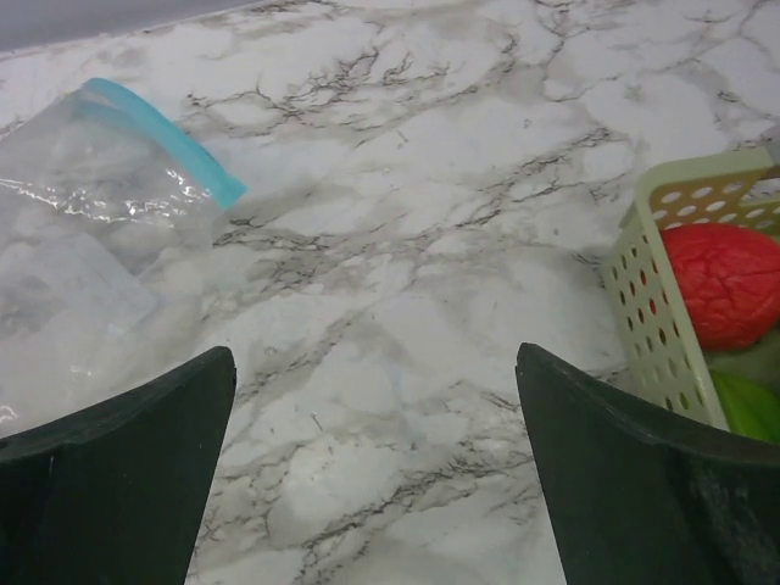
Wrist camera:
From the fingertips, the distance to the teal zipper at [226, 189] comes to 14.1 cm.
Laterally, the red fruit at [726, 265] lies away from the gripper tips by 16.1 cm right.
The marble at [440, 157] is positioned to the gripper's right.
The approach depth from the fingertips to the marble at [440, 157] is about 20.0 cm.
